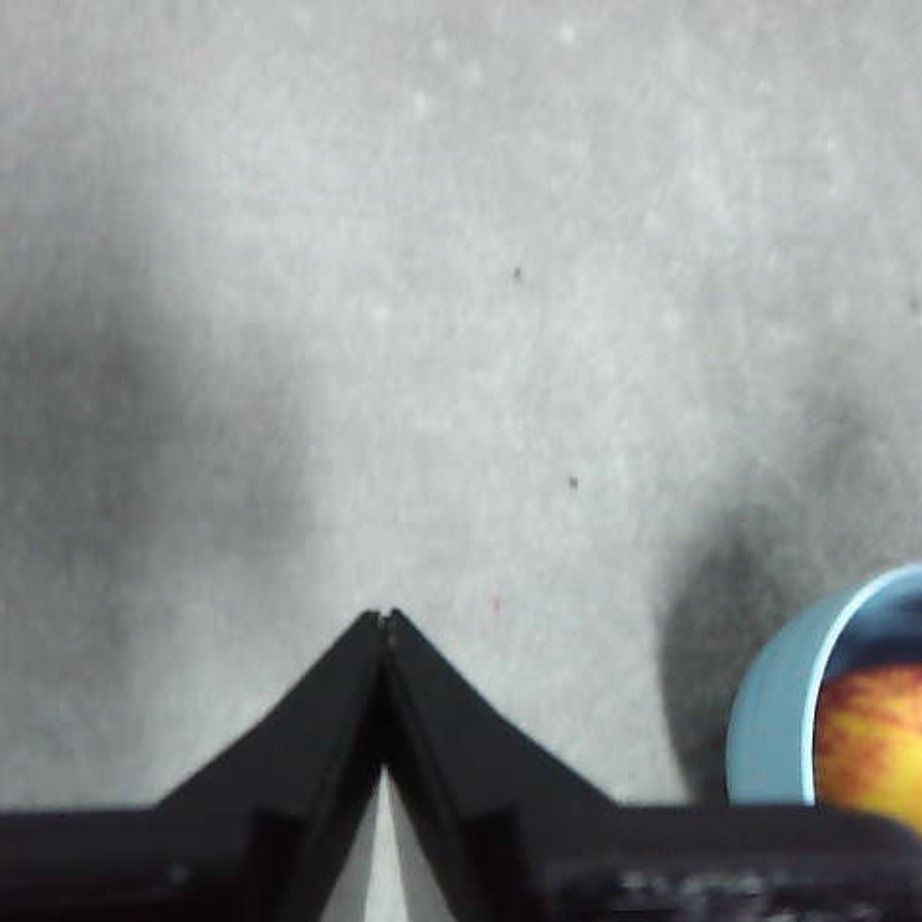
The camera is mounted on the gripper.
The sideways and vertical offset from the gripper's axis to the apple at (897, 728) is 13.5 cm to the right and 7.4 cm down.
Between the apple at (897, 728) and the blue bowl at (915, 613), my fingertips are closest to the apple.
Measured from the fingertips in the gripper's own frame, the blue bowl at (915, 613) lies 16.3 cm to the right, 6.6 cm down and 12.0 cm forward.
